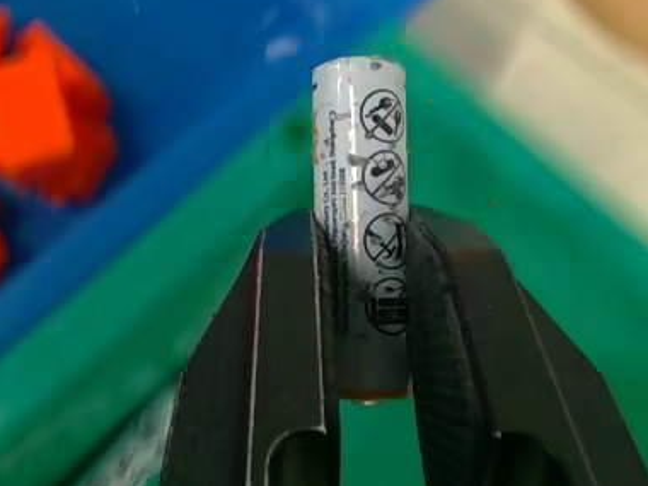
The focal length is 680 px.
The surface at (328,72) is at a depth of 9.7 centimetres.
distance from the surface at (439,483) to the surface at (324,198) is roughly 3.9 centimetres
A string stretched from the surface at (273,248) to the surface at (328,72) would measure 3.1 centimetres.
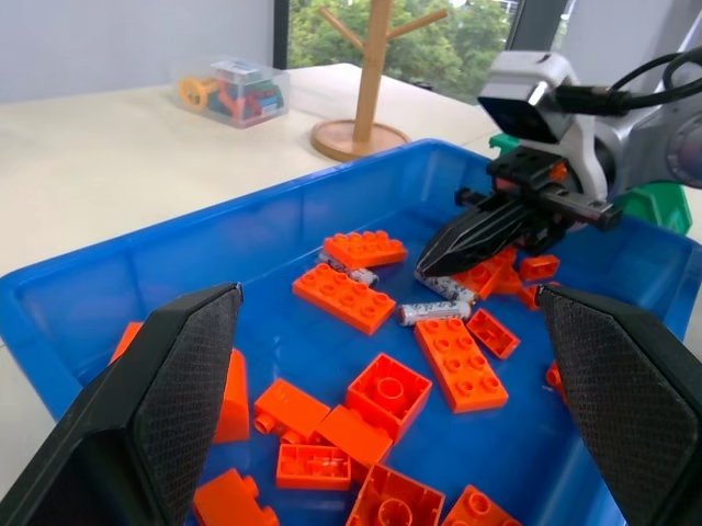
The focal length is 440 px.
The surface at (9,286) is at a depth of 18.1 centimetres.
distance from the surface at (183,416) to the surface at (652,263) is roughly 34.4 centimetres
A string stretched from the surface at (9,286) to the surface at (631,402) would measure 22.2 centimetres.
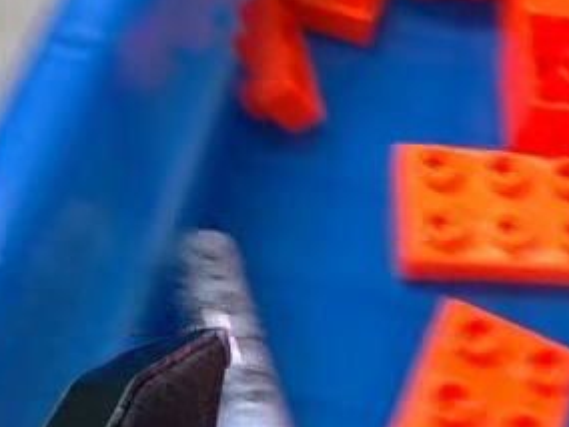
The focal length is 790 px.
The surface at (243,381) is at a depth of 14.2 centimetres.
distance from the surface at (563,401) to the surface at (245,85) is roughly 9.6 centimetres
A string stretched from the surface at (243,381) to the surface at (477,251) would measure 5.7 centimetres.
